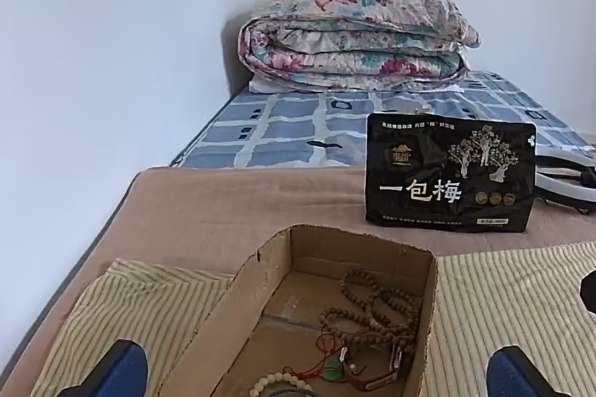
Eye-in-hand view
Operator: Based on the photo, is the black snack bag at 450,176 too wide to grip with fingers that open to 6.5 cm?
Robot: yep
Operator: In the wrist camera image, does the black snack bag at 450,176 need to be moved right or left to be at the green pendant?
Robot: left
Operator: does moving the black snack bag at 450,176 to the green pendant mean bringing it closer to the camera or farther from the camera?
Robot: closer
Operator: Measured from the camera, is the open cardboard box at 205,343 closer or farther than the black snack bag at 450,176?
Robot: closer
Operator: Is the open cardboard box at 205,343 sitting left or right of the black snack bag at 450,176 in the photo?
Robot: left
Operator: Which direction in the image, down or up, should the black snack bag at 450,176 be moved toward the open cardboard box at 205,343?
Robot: down
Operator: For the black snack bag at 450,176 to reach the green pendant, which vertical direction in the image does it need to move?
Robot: down
